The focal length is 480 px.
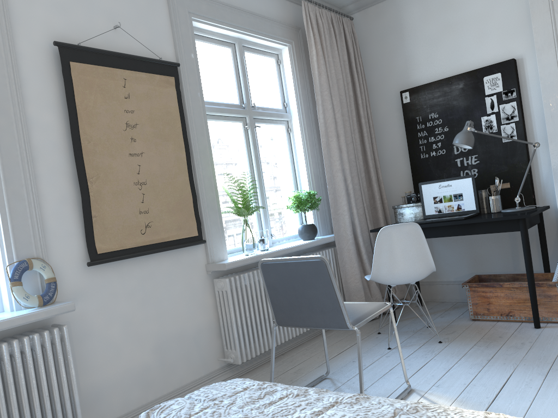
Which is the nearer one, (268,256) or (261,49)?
(268,256)

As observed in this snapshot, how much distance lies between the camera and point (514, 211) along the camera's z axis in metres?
3.50

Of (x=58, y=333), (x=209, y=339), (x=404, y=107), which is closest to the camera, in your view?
(x=58, y=333)

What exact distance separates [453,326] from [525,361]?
0.84m

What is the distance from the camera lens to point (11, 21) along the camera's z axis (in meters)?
2.29

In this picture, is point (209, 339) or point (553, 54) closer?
point (209, 339)

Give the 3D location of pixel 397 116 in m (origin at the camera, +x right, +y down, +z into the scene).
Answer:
(1.08, -0.92, 4.40)

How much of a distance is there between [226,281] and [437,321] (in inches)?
68.3

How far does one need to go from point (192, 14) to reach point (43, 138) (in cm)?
138

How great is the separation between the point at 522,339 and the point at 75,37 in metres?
3.14

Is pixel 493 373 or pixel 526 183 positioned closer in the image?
pixel 493 373

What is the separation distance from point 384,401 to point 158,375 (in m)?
1.97

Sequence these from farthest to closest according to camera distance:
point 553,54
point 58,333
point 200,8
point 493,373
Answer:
point 553,54
point 200,8
point 493,373
point 58,333

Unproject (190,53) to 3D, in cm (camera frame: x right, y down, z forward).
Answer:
(-57, -106, 312)

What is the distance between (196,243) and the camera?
2.97 metres

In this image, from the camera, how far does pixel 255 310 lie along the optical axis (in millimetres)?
3167

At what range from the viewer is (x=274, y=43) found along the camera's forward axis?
387cm

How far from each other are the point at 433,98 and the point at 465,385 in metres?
2.53

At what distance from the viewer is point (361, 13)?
452cm

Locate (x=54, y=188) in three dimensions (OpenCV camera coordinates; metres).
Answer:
(-1.10, -0.14, 2.36)

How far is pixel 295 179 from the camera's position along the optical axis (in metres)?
4.04

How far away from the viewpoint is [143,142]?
2745mm

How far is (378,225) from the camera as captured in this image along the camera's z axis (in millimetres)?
4272
